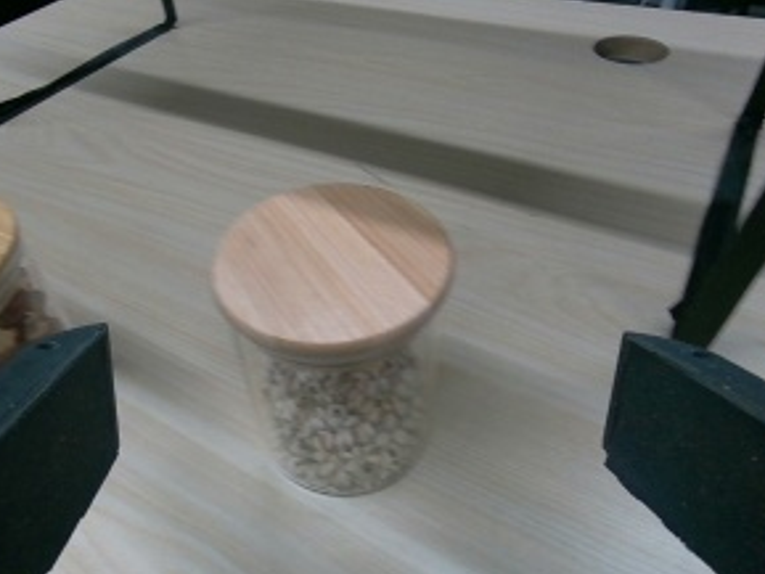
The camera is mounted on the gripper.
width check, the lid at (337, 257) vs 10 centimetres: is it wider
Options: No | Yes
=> No
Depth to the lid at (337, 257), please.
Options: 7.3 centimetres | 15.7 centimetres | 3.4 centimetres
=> 15.7 centimetres
